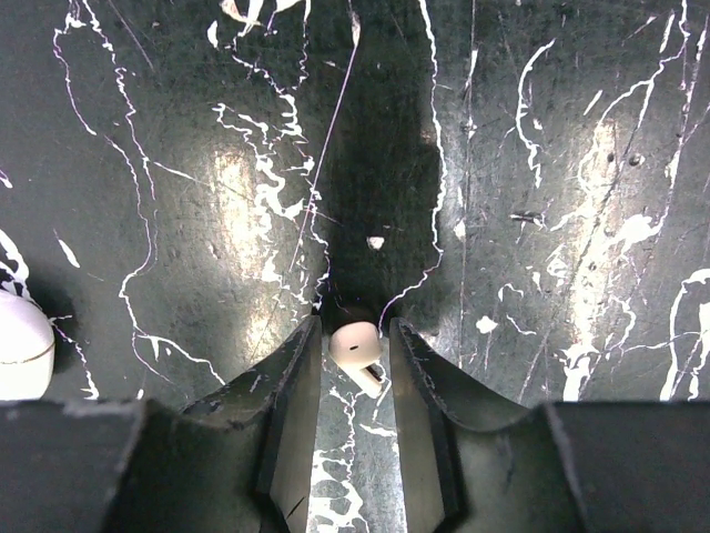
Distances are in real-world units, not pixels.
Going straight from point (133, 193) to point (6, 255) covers 5.2 cm.
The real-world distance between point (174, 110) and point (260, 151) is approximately 2.7 cm.
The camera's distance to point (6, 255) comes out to 14.4 cm.
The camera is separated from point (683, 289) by 14.5 cm.
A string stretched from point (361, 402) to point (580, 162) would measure 11.1 cm.
